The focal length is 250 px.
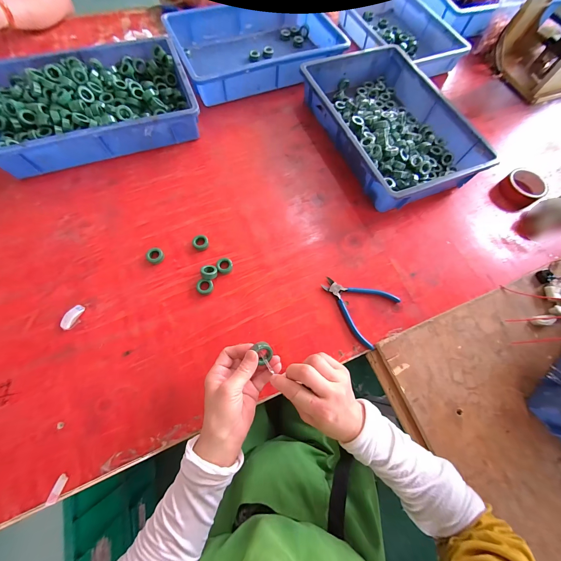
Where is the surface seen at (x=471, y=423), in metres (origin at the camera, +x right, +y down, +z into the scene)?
(0.318, 0.238, 0.413)

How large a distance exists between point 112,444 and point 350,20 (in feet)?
3.993

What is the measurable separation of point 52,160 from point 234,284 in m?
0.471

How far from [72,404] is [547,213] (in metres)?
0.993

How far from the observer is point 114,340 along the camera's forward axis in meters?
0.432

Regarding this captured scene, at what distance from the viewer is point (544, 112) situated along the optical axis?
796 mm

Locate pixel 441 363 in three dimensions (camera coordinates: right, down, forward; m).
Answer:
(0.287, 0.147, 0.440)

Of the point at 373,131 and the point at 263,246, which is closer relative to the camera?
the point at 263,246

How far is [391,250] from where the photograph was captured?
1.730 ft

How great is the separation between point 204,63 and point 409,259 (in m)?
0.780

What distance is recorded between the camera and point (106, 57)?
60.4cm

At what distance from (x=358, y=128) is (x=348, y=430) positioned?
608 mm

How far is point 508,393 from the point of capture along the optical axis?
0.432 metres

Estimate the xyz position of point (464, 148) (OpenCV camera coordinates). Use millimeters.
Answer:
(435, -312, 587)

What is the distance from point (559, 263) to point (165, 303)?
2.678ft

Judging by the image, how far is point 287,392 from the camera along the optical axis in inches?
11.59

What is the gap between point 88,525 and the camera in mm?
598

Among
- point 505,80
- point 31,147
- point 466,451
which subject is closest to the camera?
point 466,451

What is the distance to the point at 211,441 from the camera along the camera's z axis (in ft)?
0.933

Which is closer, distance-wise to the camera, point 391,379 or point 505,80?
point 391,379

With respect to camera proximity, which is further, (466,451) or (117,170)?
(117,170)

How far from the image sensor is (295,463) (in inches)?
16.36

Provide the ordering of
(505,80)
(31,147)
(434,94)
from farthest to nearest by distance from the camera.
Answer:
(505,80) → (434,94) → (31,147)
